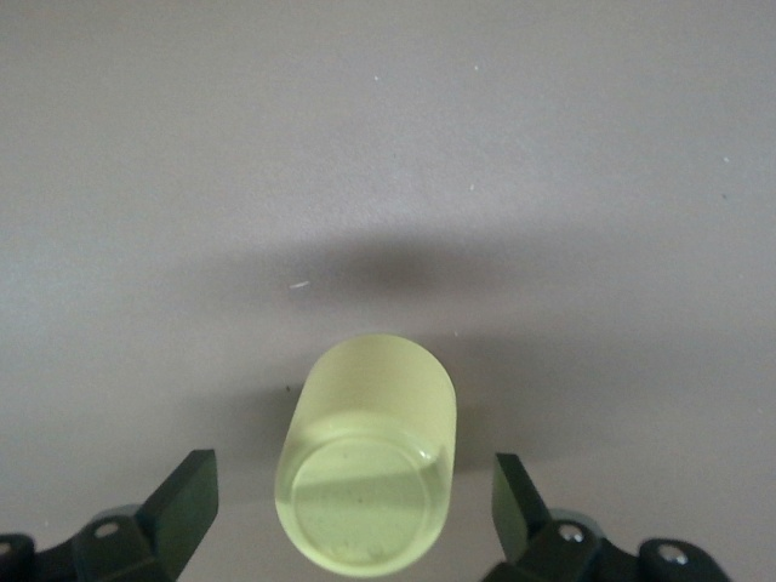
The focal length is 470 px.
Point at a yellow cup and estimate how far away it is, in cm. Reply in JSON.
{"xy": [365, 469], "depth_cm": 14.5}
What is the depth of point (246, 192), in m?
0.22
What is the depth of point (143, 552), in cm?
9.9
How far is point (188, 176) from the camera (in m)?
0.22
